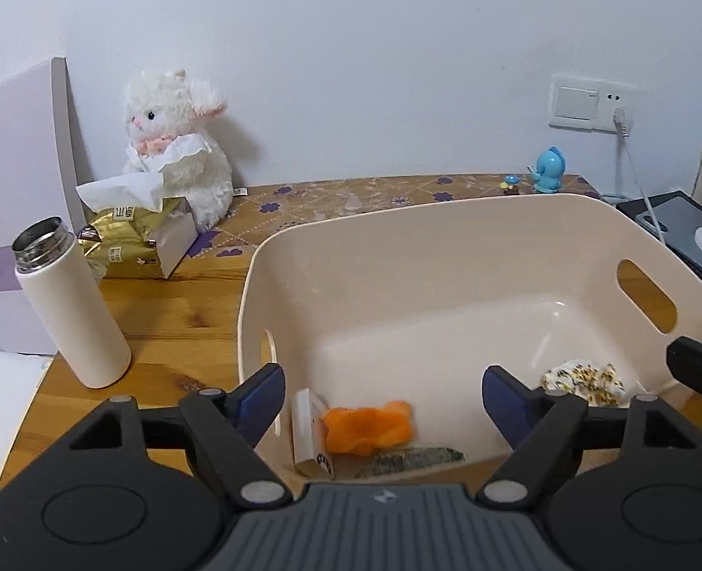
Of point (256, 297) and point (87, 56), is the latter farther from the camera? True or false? True
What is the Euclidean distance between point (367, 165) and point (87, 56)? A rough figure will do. 51 cm
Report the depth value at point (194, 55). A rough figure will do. 51 cm
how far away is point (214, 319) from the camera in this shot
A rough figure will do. 41 cm
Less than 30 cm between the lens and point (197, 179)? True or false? False
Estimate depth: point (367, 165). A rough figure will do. 63 cm
